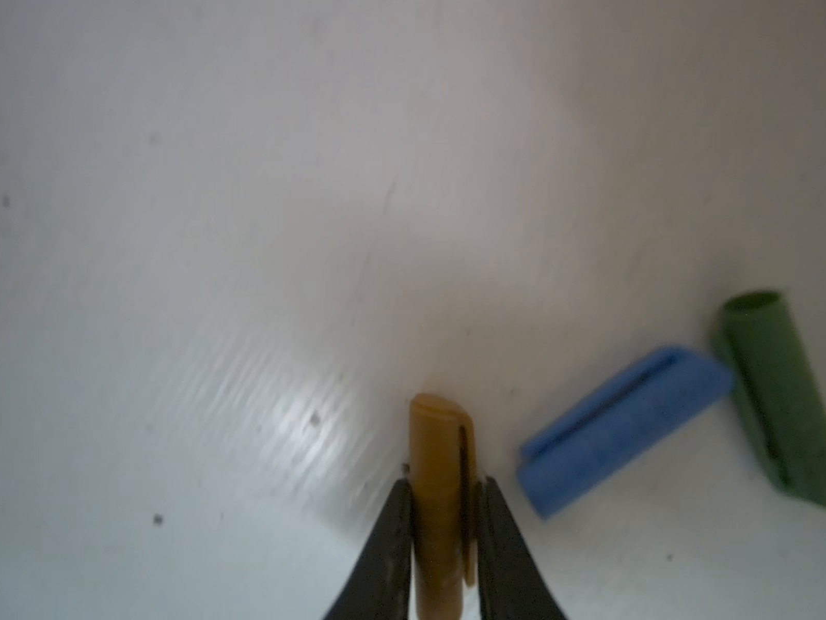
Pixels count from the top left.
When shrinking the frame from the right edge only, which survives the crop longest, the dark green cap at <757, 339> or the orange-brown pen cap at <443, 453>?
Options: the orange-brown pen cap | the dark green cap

the orange-brown pen cap

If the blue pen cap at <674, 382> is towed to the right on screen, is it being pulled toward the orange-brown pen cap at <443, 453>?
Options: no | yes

no

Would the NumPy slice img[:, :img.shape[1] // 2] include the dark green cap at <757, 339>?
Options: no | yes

no

